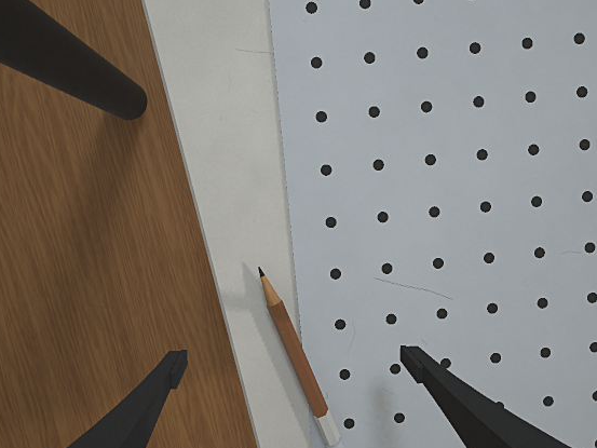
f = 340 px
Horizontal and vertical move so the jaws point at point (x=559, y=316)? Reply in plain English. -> The gripper is lined up with point (x=559, y=316) once it moves 14.1cm to the right and 0.0cm up.
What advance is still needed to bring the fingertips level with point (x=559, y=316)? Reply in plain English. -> The along-axis distance from the fingertips to point (x=559, y=316) works out to 3.6cm.
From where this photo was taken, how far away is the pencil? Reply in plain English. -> The depth of the pencil is 16.9cm.
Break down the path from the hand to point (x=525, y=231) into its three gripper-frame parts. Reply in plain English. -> To bring the fingertips to point (x=525, y=231), the gripper must move 12.1cm to the right, 4.5cm up and 3.6cm forward.
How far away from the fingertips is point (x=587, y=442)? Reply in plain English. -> Right now, point (x=587, y=442) is 17.6cm from the gripper tips.
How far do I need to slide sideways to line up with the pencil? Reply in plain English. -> For the fingers to line up with the pencil, the hand should shift 0.7cm to the right.
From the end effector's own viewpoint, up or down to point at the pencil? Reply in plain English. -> For the jaws to point directly at the pencil, the camera frame direction is down.
